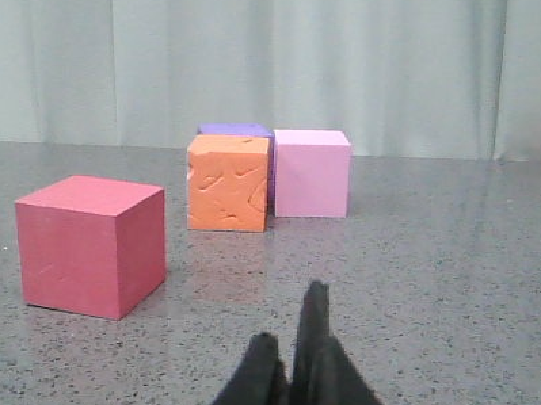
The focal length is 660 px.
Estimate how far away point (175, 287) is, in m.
0.410
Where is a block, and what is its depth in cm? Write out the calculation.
Location: (91, 233)
Opposite edges: (19, 249), (164, 246)
Size in the image = √((164 − 19)² + (249 − 246)²) = 145 px
Actual size ≈ 8.0 cm
Depth = focal length × actual size / size in the image = 660 × 8.0 / 145 = 36.4 cm
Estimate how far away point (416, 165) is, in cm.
74.4
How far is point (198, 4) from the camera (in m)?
0.736
